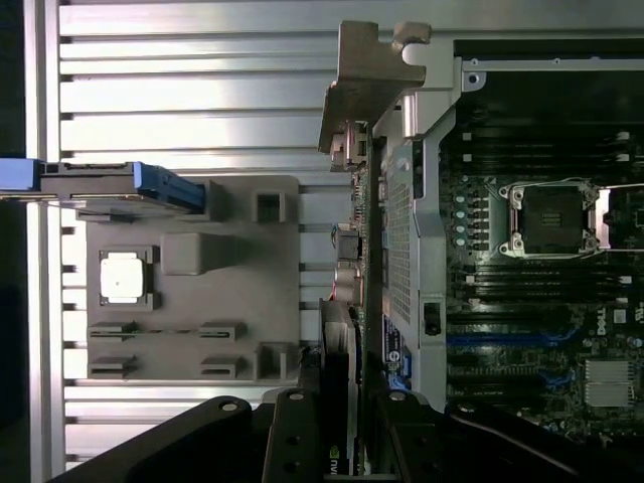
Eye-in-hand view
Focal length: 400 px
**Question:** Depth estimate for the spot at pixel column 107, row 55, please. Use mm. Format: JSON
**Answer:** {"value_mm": 413}

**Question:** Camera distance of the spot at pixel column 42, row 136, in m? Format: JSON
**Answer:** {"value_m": 0.413}

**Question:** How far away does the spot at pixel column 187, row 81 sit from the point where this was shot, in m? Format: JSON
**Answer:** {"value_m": 0.410}

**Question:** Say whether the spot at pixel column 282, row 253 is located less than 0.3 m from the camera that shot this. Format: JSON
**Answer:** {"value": false}

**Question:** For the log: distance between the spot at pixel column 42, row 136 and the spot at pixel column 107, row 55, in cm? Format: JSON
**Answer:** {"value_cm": 10.9}

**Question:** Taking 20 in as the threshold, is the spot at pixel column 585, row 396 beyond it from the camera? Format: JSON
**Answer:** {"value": false}

